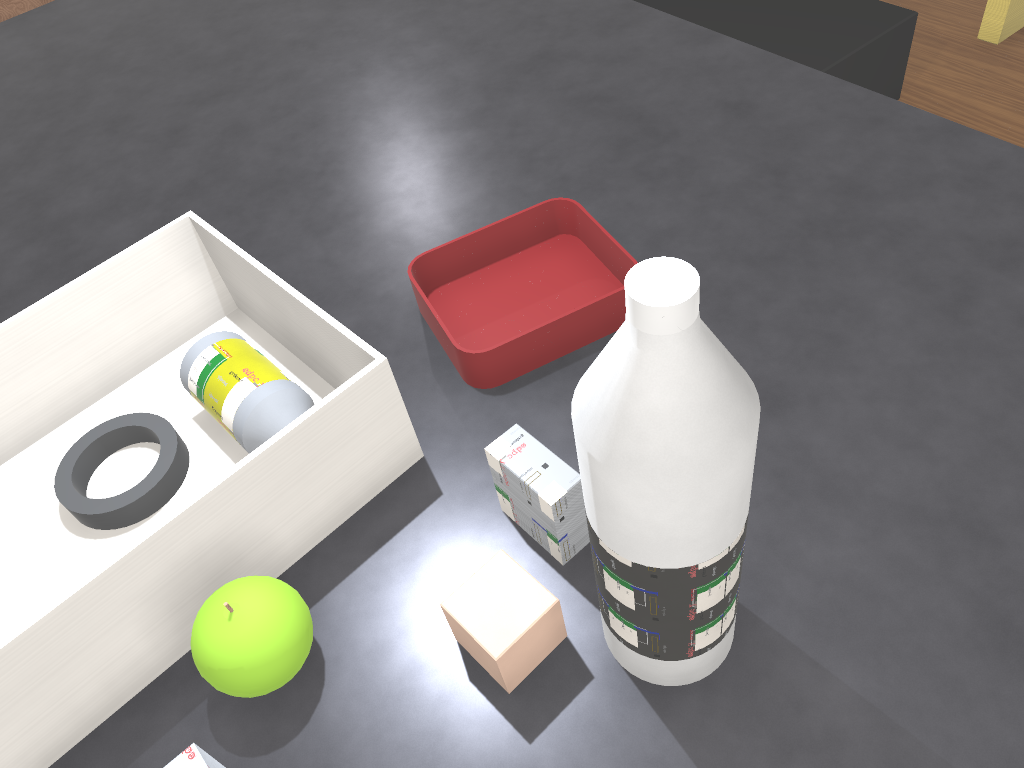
Of pixel [998, 357] and the block near [505, 620], the lower depth value goes to the block near [505, 620].
In this image, the depth of the tray near [522, 291] is roughly 80.2 centimeters.
From where the picture was taken, the bottle near [241, 388] is about 67.5 centimeters away.
Taking depth into account, the block near [505, 620] and the tray near [522, 291] are 36.7 centimeters apart.
Checking pixel [799, 559] against pixel [36, 319], the one with less depth is pixel [799, 559].
Given pixel [280, 350] and pixel [693, 744], the farther one from the lens is pixel [280, 350].
The estimated depth of pixel [505, 406] from the camera is 71.4 centimeters.
Along the camera's viewing axis, pixel [120, 531] is 68.2 centimeters out.
